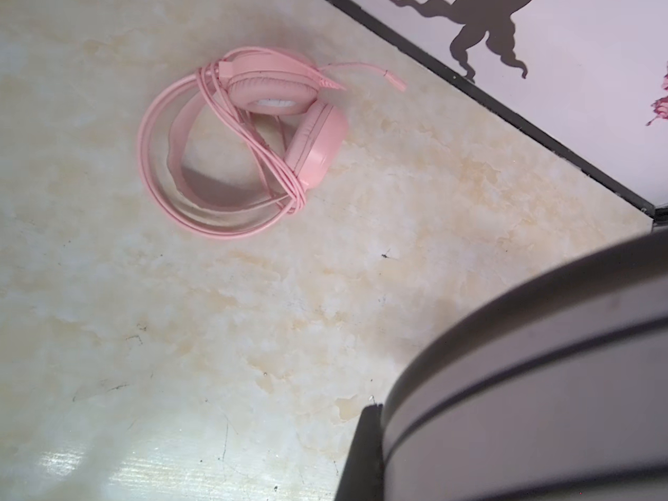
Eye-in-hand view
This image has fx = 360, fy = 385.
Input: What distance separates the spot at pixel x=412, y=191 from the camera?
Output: 52.0 cm
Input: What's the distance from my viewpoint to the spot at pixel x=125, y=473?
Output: 42.3 cm
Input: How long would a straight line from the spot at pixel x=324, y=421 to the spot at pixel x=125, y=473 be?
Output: 20.8 cm
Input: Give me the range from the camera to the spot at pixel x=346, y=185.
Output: 49.5 cm
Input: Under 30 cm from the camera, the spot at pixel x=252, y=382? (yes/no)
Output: No
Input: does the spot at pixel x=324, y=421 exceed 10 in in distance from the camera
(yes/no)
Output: Yes
